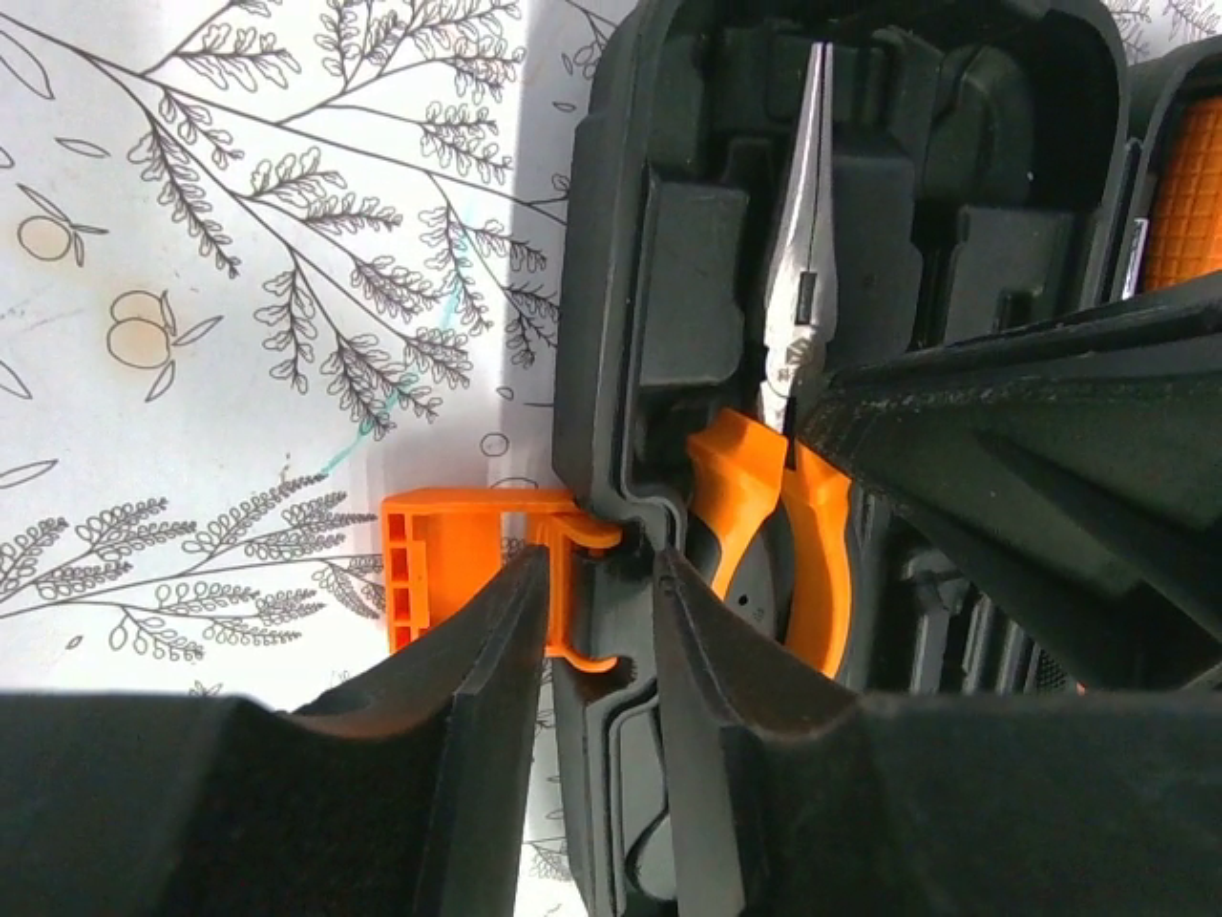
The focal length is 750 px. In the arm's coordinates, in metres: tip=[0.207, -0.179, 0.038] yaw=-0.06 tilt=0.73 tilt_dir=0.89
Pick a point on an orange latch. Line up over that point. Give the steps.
Orange latch: at (440, 530)
Going straight down, the gripper lands at: (597, 561)
Offset right in the image ≈ -0.025 m
Offset up in the image ≈ 0.002 m
Image right, in the arm's axes = (cos(yaw), sin(yaw)) = (cos(-0.06), sin(-0.06)) = (0.998, -0.060)
Image up, in the arm's axes = (-sin(yaw), cos(yaw)) = (0.060, 0.998)
Move = offset right × image right + offset up × image up = -0.025 × (0.998, -0.060) + 0.002 × (0.060, 0.998) = (-0.025, 0.003) m
New position = tip + move = (0.207, -0.179) + (-0.025, 0.003) = (0.182, -0.176) m
Distance to move = √((-0.025)² + 0.003²) = 0.025 m
Lined up before moving (within 0.02 m)? 0.025 ≥ 0.02, so no
